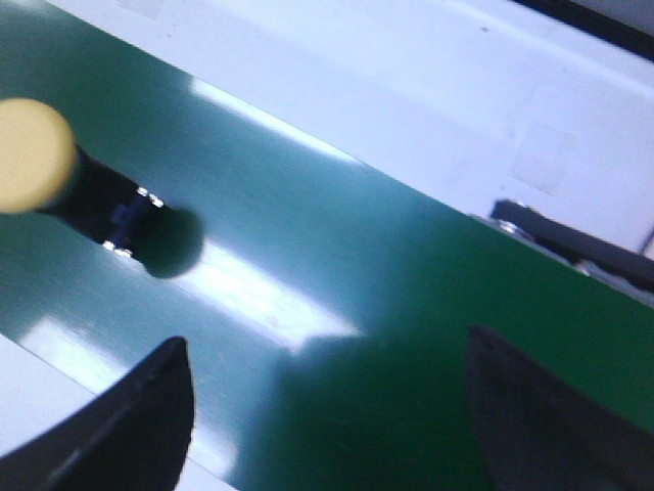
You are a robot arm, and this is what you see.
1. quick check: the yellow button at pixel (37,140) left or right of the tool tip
left
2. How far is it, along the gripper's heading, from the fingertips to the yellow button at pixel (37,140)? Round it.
5 centimeters
